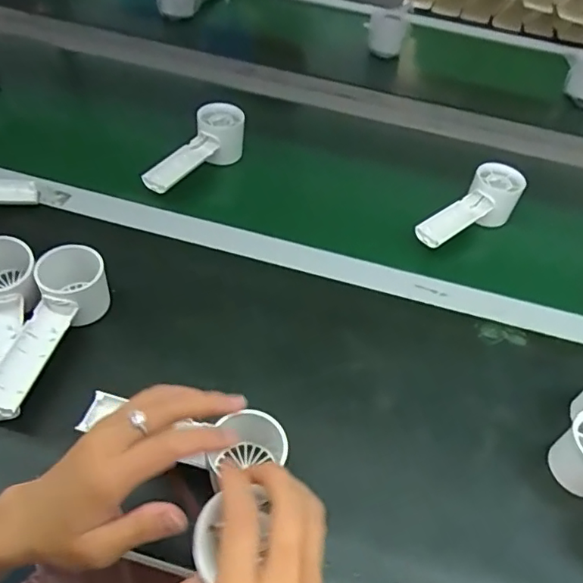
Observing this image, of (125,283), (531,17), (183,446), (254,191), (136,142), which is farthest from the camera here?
(531,17)

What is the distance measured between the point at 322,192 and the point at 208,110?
0.173 m

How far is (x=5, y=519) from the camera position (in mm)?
315

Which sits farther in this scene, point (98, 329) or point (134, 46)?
point (134, 46)

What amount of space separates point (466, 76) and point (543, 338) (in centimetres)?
71.2

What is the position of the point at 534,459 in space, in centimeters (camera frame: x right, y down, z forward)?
(20.4, 14.2, 45.9)

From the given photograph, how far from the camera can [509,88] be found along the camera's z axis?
1.079 meters

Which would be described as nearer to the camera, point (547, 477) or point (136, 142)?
point (547, 477)

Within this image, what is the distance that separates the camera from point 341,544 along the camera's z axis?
40.9cm

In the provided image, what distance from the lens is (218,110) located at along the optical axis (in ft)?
2.176

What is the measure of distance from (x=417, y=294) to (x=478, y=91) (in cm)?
69.7

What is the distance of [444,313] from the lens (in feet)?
1.821

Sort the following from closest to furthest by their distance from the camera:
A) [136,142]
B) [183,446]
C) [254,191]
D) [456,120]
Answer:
[183,446], [254,191], [136,142], [456,120]

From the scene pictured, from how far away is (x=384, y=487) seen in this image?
1.430 feet

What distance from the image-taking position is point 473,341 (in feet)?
1.735

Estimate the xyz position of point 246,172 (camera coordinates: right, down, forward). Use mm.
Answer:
(-57, -152, 693)

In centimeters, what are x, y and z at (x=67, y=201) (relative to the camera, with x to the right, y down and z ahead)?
(-24.4, -9.8, 59.3)

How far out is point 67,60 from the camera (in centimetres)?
80.0

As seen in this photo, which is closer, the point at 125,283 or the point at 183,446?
the point at 183,446

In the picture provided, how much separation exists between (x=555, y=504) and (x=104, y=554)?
35.0 centimetres

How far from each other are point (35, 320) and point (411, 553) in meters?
0.354

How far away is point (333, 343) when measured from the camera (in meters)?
0.504

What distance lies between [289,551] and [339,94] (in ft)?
2.402
